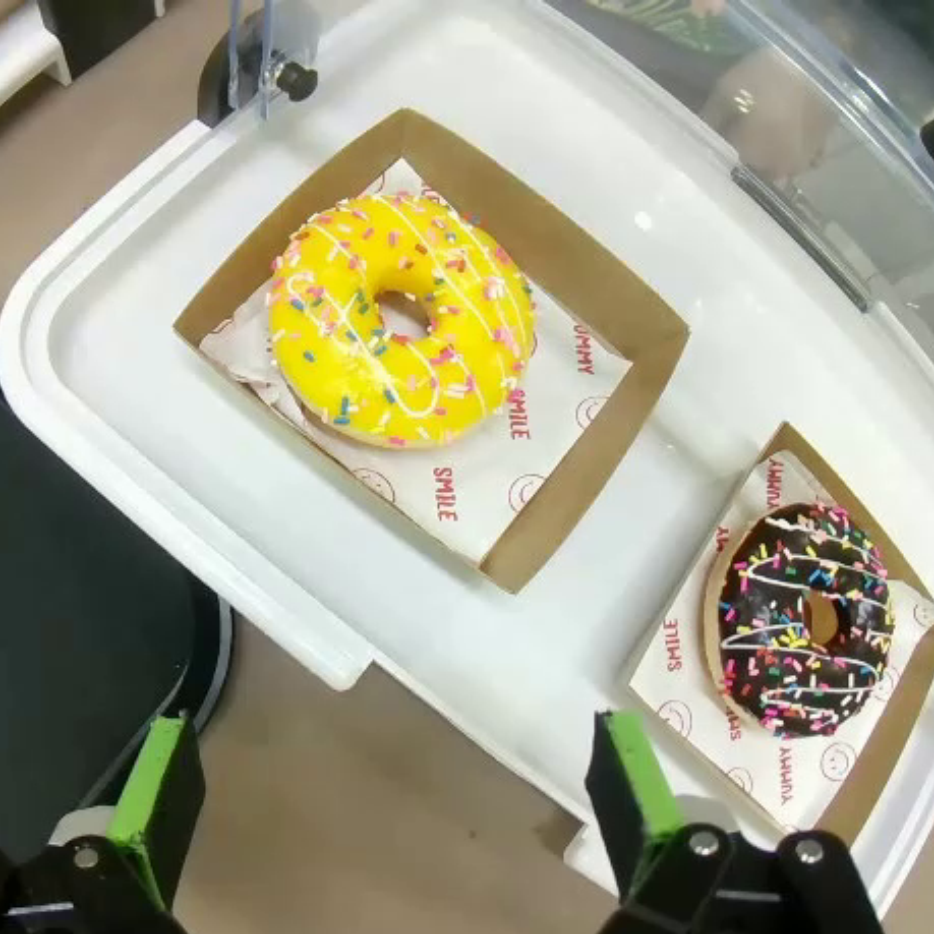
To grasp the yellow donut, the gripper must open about 8.9cm.
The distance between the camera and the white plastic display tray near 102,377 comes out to 24.5cm.
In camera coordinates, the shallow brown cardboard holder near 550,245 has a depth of 26.4cm.
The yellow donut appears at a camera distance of 23.1cm.
